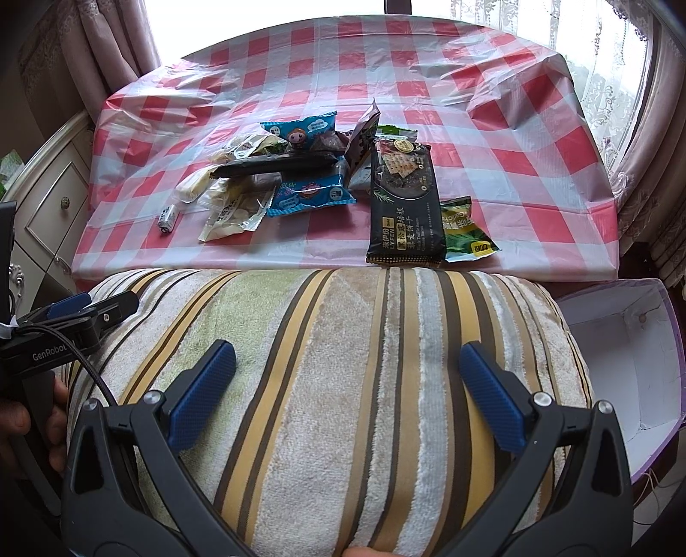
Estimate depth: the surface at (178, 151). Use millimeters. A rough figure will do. roughly 383mm
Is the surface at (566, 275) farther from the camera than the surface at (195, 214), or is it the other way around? the surface at (195, 214)
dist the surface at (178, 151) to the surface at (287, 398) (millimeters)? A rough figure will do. roughly 488mm
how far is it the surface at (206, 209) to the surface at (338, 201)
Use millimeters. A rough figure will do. roughly 164mm
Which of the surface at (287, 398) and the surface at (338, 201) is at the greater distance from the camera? the surface at (338, 201)
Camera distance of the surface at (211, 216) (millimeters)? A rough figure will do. roughly 259mm
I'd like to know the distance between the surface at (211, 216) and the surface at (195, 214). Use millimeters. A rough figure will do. roughly 33mm
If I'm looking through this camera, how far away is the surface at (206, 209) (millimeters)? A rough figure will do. roughly 274mm
